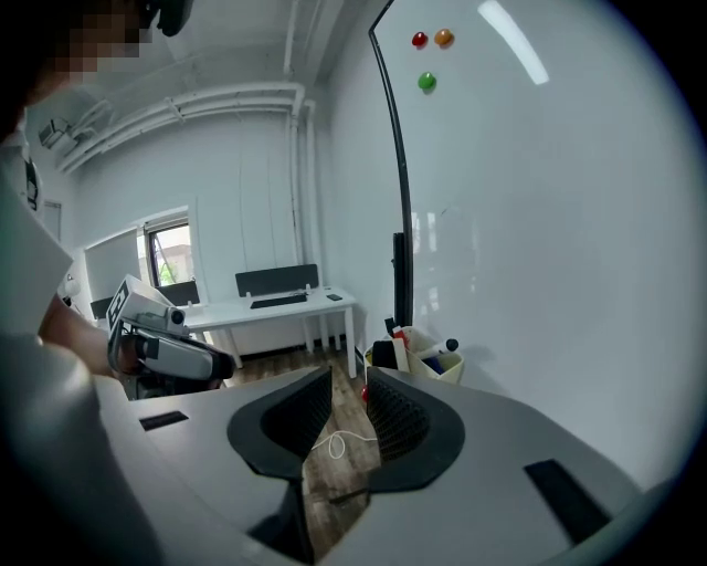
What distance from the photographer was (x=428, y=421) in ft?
0.16

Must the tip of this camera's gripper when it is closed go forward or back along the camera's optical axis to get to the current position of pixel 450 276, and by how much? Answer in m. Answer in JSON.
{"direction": "forward", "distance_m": 0.093}

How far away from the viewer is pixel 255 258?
1.51 m

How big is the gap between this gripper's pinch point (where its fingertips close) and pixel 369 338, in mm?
1349

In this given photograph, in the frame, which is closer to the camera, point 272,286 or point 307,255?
point 272,286

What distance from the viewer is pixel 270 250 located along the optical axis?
154.2cm

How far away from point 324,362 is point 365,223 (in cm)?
140.9

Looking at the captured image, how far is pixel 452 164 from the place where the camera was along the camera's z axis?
158 mm

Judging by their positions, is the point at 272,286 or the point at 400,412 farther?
the point at 272,286

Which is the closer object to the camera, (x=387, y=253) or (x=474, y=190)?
(x=474, y=190)

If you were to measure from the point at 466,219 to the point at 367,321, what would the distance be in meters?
1.26

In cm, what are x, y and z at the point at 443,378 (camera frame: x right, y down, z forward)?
(11.5, 11.7, 17.3)

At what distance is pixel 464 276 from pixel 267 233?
1.70 metres

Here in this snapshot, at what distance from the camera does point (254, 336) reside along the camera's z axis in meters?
1.61

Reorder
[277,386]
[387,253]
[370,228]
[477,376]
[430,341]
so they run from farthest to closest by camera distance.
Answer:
[370,228], [387,253], [430,341], [477,376], [277,386]

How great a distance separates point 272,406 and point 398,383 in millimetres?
65

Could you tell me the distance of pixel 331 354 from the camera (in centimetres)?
178.4

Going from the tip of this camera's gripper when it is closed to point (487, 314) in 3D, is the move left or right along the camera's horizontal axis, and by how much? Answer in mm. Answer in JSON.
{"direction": "right", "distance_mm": 161}

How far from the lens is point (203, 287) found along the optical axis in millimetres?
1337

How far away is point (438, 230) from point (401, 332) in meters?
0.16

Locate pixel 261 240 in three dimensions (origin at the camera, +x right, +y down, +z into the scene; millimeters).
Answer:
(-869, -422, 1496)

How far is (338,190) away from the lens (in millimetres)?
1499

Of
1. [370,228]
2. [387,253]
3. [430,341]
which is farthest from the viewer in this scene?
[370,228]

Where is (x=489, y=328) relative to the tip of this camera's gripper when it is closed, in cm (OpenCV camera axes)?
(16.4, -0.2, 4.5)

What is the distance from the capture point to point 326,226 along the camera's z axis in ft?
5.46

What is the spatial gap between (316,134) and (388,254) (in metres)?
1.64

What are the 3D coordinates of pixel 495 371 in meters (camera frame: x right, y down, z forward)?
(0.168, 0.103, 0.143)
